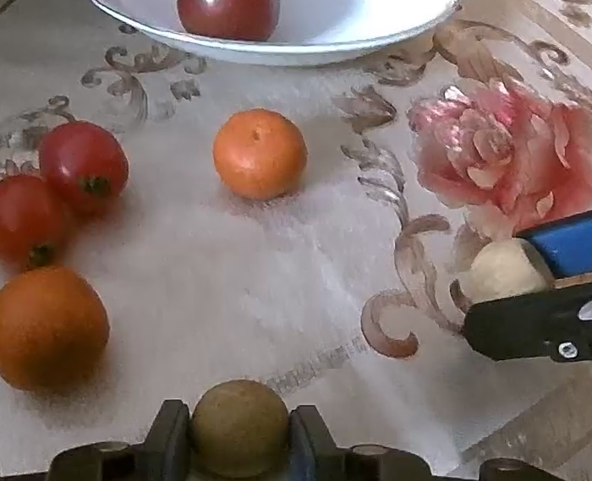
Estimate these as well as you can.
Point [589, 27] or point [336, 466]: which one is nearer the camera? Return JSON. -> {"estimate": "point [336, 466]"}
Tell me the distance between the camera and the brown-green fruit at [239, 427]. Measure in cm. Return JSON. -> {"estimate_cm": 13.5}
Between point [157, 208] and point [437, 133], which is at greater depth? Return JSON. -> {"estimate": "point [437, 133]"}
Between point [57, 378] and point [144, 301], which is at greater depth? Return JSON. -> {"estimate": "point [144, 301]"}
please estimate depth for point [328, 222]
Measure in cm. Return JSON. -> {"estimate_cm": 20.3}
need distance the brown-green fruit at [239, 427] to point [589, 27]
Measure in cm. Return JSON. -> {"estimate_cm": 28.0}
